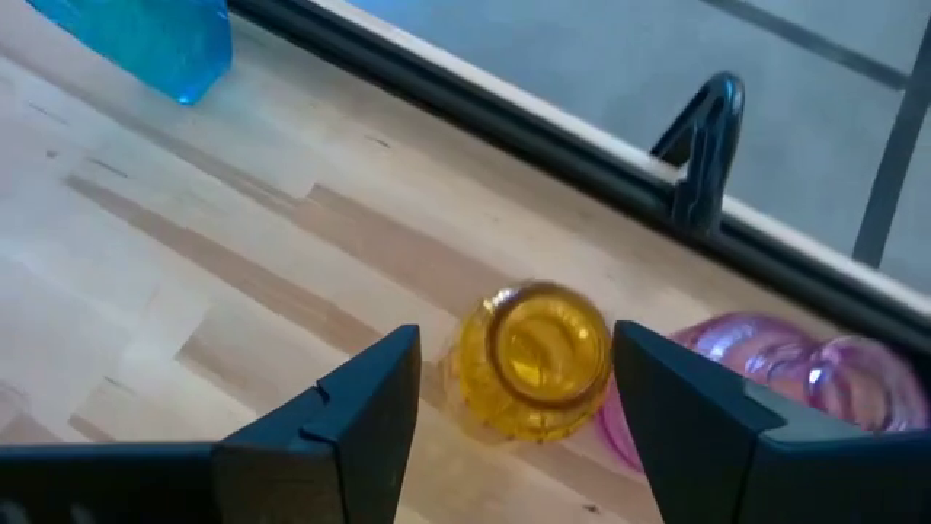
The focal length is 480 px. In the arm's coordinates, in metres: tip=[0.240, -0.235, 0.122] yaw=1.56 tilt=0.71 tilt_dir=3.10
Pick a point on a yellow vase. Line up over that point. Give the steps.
Yellow vase: at (537, 350)
Spot straight below the gripper: (505, 365)
Offset right in the image: about 0.010 m
Offset up in the image: about 0.005 m
Image right, in the arm's axes = (cos(yaw), sin(yaw)) = (cos(1.56), sin(1.56)) = (0.011, 1.000)
Image up, in the arm's axes = (-sin(yaw), cos(yaw)) = (-1.000, 0.011)
Move = offset right * image right + offset up * image up = 0.010 * (0.011, 1.000) + 0.005 * (-1.000, 0.011) = (-0.005, 0.010) m
Target = tip + move = (0.240, -0.235) + (-0.005, 0.010) = (0.235, -0.225) m
Length of the move = sqrt((-0.005)^2 + 0.010^2) = 0.011 m
Lined up to begin with (within 0.02 m)? 0.011 < 0.02, so yes
